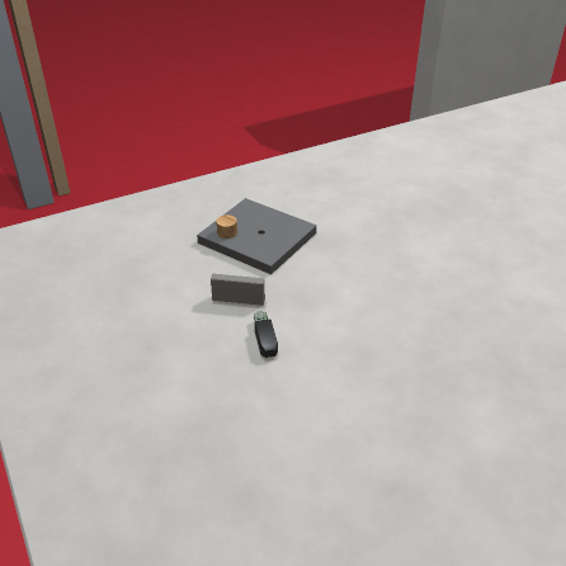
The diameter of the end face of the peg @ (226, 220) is 2.2 cm.
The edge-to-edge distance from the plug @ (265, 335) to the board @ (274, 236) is 6.8 cm.
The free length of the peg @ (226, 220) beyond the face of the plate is 1.6 cm.
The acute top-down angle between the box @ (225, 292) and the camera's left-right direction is 8 degrees.
